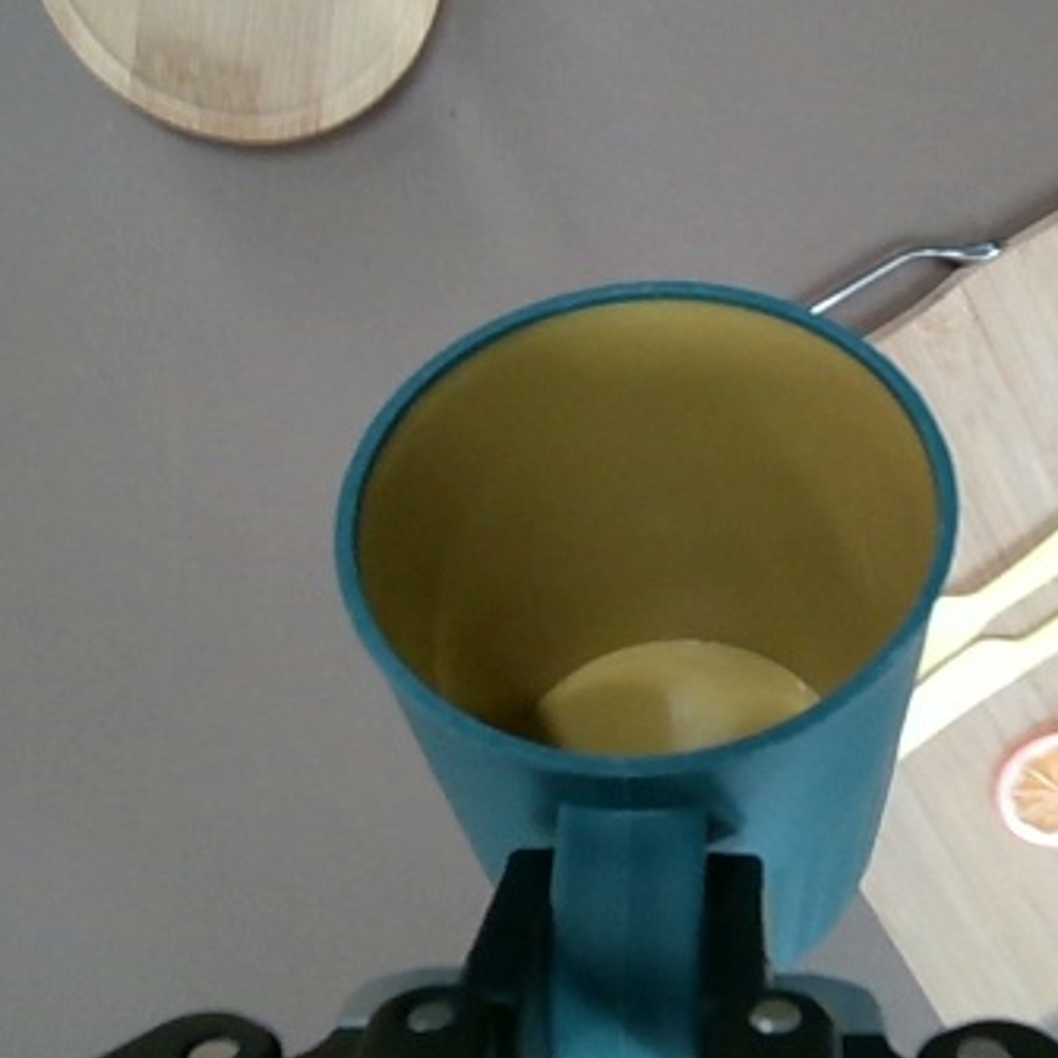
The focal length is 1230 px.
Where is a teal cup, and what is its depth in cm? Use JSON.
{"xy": [645, 535], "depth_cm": 21.1}
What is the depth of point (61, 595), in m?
0.46
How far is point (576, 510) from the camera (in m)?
0.20
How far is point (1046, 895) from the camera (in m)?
0.55
